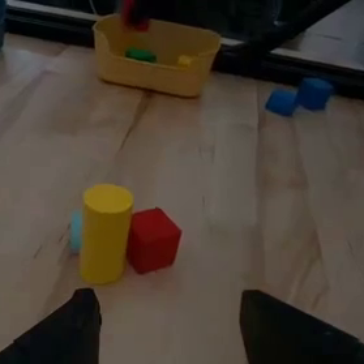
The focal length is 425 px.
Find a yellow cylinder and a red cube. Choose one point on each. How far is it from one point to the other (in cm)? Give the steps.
Yellow cylinder: at (106, 231), depth ≈ 24.4 cm
Red cube: at (154, 240), depth ≈ 26.8 cm
Offset across the image ≈ 2.9 cm
Depth offset = 26.8 - 24.4 = 2.4 cm
Straight-line distance = √(offset across the image² + depth offset²) = √(2.9² + 2.4²) = 3.8 cm
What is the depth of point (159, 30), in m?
0.556
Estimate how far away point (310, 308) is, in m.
0.279
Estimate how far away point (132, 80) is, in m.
0.512
